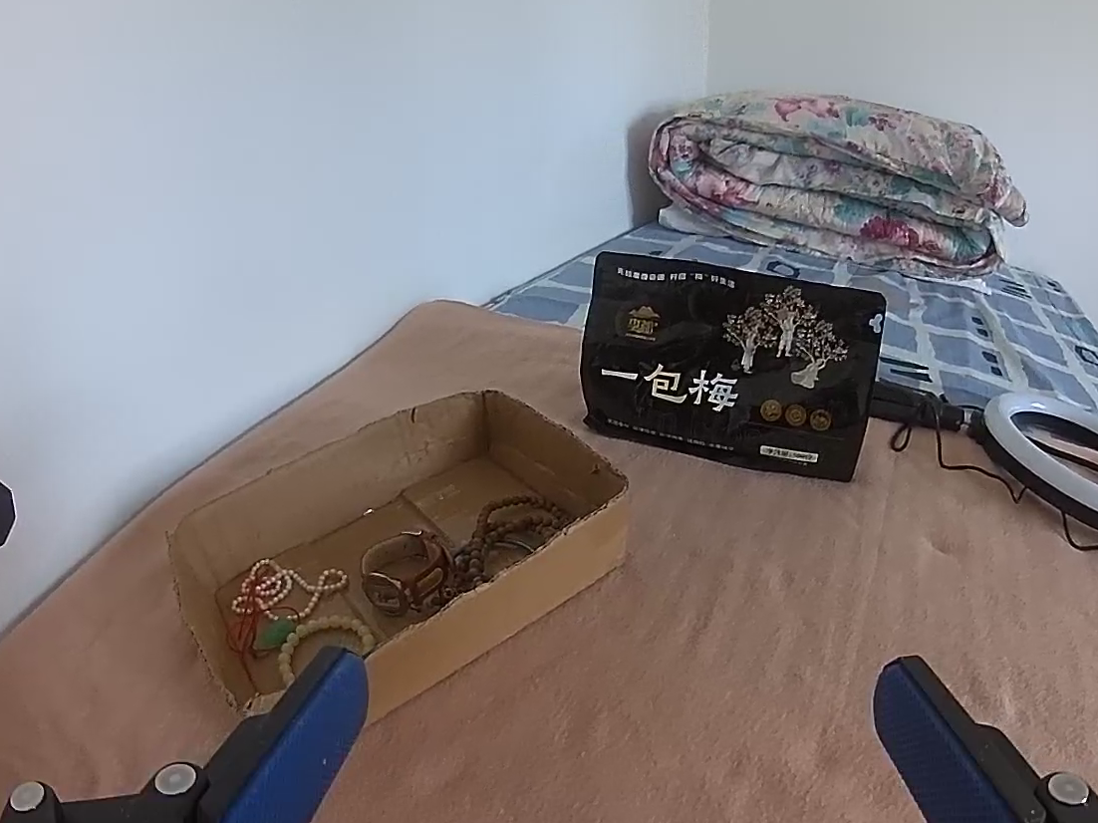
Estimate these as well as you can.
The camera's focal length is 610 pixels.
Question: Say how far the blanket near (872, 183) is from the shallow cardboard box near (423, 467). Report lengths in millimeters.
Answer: 985 millimetres.

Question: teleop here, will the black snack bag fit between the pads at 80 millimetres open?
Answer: No.

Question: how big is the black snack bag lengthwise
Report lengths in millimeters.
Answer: 231 millimetres.

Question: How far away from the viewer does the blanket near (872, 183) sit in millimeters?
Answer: 985 millimetres.

